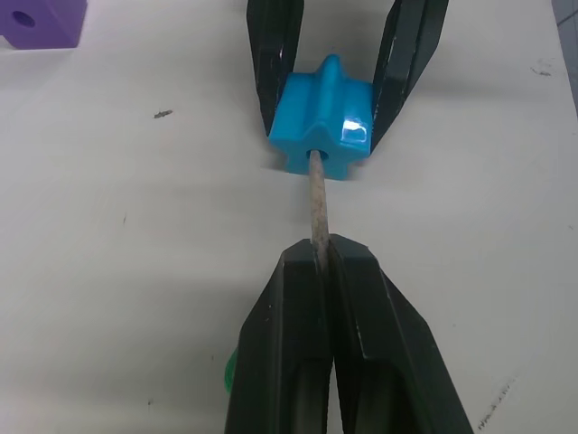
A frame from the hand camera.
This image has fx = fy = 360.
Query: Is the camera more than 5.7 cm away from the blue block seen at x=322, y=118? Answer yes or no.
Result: yes
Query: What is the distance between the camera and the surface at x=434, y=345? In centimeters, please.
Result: The depth is 6 cm.
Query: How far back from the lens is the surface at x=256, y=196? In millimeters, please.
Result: The depth is 128 mm.
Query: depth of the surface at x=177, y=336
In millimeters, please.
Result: Approximately 109 mm.
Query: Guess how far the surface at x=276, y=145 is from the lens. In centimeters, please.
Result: 12 cm.
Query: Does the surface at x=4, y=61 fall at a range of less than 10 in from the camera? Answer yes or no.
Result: yes
